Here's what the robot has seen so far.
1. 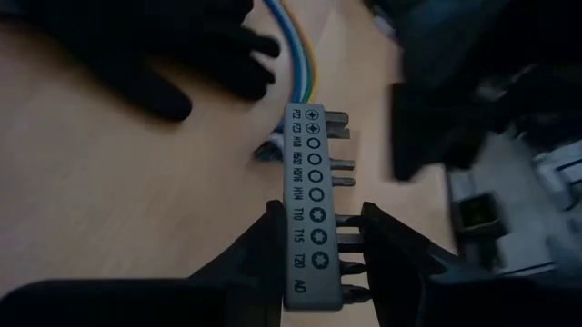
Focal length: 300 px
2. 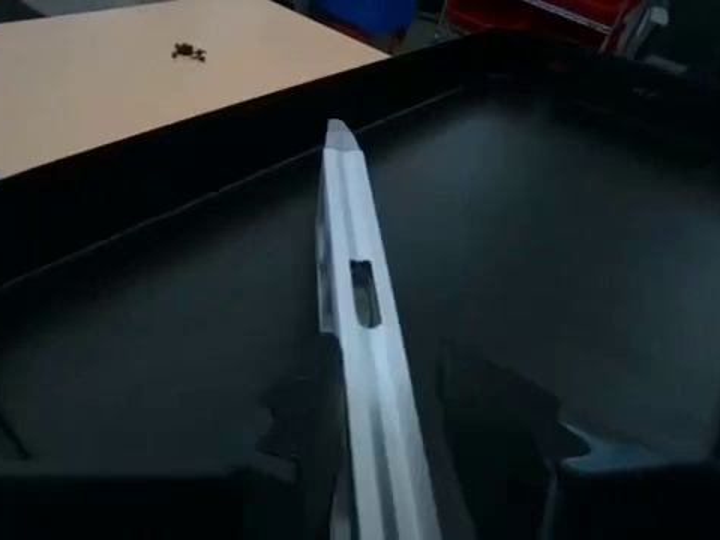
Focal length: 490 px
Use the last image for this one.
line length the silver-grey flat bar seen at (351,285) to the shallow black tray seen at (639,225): 187 mm
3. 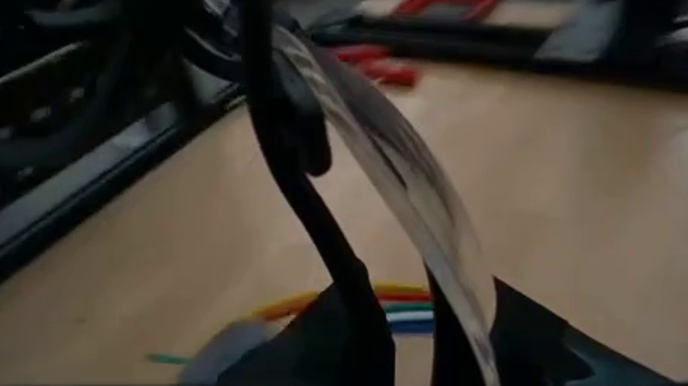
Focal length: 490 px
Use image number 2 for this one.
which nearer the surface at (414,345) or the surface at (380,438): The surface at (380,438)
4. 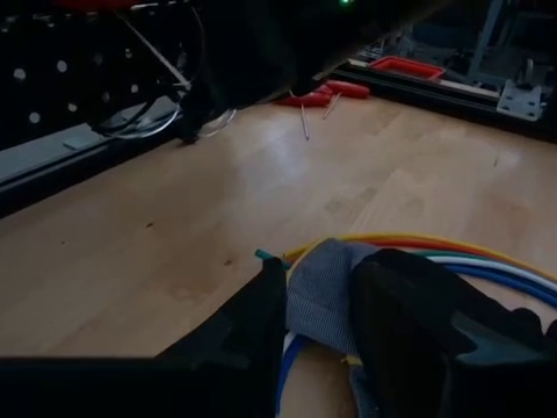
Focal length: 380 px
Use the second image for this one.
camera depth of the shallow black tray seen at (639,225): 242 mm
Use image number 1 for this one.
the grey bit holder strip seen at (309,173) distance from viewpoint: 106 mm
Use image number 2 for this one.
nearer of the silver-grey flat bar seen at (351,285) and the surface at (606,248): The silver-grey flat bar seen at (351,285)
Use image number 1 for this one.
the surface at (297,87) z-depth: 284 mm
